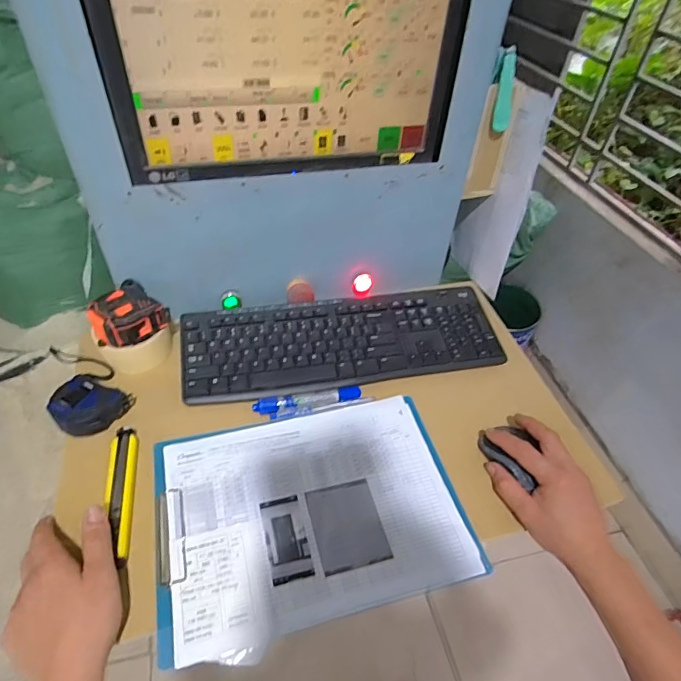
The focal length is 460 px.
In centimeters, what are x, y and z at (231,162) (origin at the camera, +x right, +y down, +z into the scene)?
(-12.8, -20.8, 53.8)

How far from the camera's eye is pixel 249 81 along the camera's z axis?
0.49 metres

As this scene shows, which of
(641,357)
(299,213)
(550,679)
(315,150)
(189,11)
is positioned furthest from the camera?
(641,357)

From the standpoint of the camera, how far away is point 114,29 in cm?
42.6

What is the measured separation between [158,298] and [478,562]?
1.670 feet

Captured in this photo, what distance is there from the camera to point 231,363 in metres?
0.59

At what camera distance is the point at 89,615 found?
1.212 feet

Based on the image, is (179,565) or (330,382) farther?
(330,382)

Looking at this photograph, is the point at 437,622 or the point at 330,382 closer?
the point at 330,382

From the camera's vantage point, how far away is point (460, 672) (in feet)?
4.32

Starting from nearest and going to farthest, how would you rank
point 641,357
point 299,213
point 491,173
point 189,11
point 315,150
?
point 189,11 → point 315,150 → point 299,213 → point 491,173 → point 641,357

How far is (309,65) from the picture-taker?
494 mm

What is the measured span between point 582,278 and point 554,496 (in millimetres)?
1433

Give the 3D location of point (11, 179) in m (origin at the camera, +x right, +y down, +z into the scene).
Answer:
(-1.428, -0.699, 1.991)

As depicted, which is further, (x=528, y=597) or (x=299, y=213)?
(x=528, y=597)

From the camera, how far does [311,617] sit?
0.42 m

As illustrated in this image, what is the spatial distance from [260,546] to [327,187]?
429 millimetres

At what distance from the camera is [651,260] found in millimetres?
1402

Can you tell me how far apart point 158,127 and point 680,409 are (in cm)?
156.0

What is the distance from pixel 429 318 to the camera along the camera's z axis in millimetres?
675

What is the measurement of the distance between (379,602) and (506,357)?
1.217ft

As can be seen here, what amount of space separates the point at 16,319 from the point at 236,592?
7.275 feet

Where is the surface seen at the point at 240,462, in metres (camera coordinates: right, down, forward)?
(-0.113, 0.138, 0.522)
